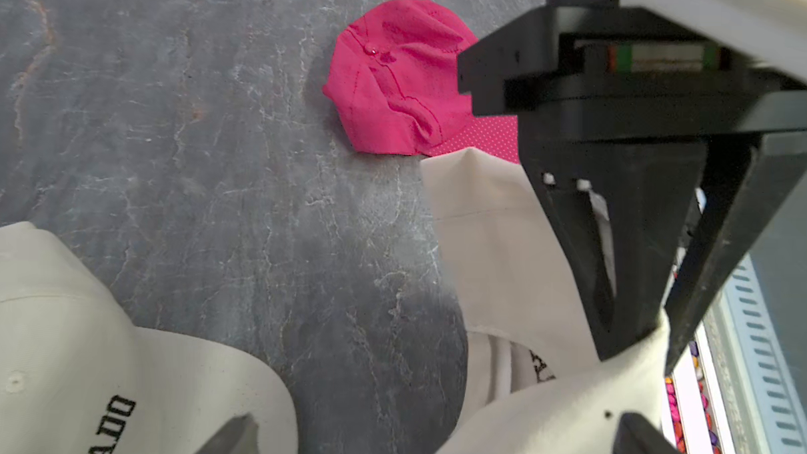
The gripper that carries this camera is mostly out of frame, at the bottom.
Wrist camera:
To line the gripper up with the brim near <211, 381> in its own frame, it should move 14.1 cm left and 15.2 cm down.
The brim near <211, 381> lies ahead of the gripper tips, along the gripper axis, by 14.5 cm.
